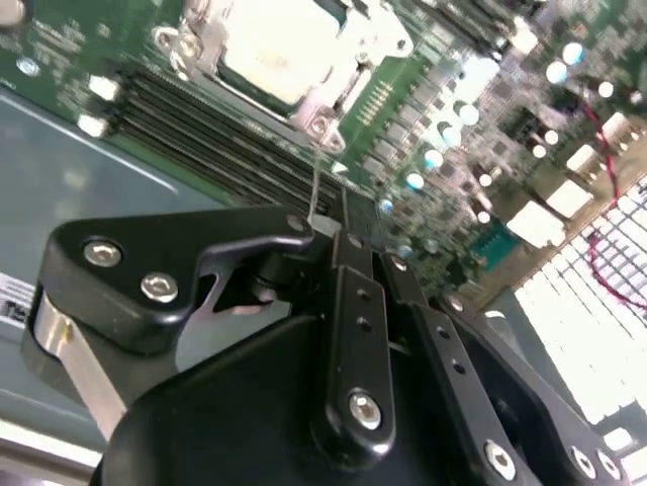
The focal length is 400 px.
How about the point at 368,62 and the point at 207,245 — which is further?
the point at 368,62

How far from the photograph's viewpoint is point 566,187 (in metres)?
0.188

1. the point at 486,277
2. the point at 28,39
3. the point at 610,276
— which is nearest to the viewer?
the point at 610,276

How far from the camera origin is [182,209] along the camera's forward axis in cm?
20.8

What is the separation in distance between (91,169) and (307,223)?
0.437 feet

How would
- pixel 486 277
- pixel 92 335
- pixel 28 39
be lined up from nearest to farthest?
pixel 92 335 < pixel 28 39 < pixel 486 277

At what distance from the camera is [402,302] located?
102 mm

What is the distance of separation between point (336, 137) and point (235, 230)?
0.398 feet

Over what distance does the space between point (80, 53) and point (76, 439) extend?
17.4 centimetres

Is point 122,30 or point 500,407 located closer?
point 500,407

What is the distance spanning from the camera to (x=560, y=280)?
0.618 ft

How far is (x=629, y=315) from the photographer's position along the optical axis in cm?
14.9

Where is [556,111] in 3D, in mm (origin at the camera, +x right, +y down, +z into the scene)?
(116, -64, 196)

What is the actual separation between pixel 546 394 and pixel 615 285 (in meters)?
0.098

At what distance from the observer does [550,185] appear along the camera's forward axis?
0.195 metres

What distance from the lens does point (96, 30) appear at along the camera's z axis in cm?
18.3

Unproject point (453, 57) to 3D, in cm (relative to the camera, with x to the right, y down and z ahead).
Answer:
(6.1, -8.5, 18.4)

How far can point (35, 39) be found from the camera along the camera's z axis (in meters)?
0.186

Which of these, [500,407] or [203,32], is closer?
[500,407]

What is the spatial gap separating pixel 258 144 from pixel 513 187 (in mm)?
136

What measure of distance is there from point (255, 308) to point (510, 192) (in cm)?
16.4

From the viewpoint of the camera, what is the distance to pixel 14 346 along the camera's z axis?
0.114 m

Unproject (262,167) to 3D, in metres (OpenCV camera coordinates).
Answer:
(-0.032, -0.039, 0.214)
